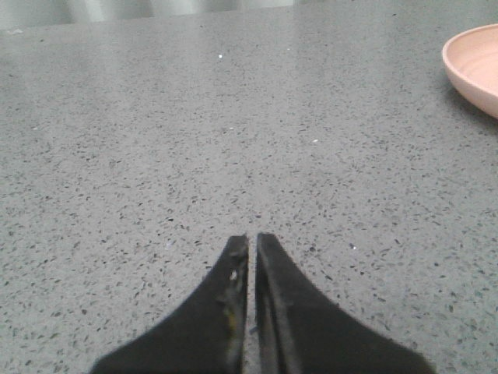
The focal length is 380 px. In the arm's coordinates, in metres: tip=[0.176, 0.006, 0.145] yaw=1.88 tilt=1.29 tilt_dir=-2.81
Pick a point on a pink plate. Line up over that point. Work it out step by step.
Pink plate: at (471, 52)
Spot straight below the gripper: (251, 349)
Error right in the image ≈ 0.182 m
Error up in the image ≈ 0.238 m
Image right, in the arm's axes = (cos(yaw), sin(yaw)) = (cos(1.88), sin(1.88)) = (-0.304, 0.953)
Image up, in the arm's axes = (-sin(yaw), cos(yaw)) = (-0.953, -0.304)
Move = error right * image right + error up * image up = 0.182 * (-0.304, 0.953) + 0.238 * (-0.953, -0.304) = (-0.282, 0.101) m
New position = tip + move = (0.176, 0.006) + (-0.282, 0.101) = (-0.106, 0.107) m
Distance to move = sqrt((-0.282)^2 + 0.101^2) = 0.300 m
Lined up before moving (within 0.02 m)? 0.300 >= 0.02, so no
